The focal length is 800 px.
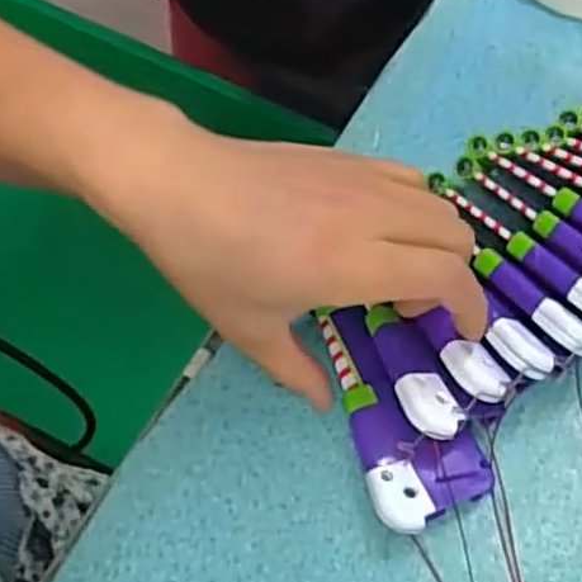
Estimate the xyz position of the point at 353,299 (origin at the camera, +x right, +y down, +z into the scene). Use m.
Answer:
(0.023, 0.003, 0.299)

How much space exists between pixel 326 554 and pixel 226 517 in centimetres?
4.5

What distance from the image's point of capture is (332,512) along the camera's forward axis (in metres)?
0.336

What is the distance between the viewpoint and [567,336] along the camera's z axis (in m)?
0.328

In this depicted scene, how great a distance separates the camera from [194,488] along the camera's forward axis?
34.8cm

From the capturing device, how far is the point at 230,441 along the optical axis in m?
0.358

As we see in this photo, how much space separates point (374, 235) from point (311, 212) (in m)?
0.024

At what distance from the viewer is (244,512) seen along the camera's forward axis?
0.341 m

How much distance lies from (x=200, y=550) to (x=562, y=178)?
238mm

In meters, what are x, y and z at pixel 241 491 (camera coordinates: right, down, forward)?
(-0.021, 0.086, 0.346)

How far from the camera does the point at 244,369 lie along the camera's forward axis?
377mm

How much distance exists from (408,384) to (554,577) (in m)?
0.099

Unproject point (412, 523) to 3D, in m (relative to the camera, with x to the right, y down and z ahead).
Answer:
(0.049, 0.093, 0.315)

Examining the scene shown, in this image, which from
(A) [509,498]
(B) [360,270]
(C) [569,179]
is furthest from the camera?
(C) [569,179]

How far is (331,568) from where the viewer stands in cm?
32.4

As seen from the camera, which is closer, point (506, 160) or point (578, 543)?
point (578, 543)

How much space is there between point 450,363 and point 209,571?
129 millimetres

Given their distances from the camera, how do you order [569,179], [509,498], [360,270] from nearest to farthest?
[360,270] < [509,498] < [569,179]

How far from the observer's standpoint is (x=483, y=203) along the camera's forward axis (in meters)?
0.379

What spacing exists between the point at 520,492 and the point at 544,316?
7.6cm

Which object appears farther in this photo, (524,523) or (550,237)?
(550,237)

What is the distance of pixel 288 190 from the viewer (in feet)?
0.975
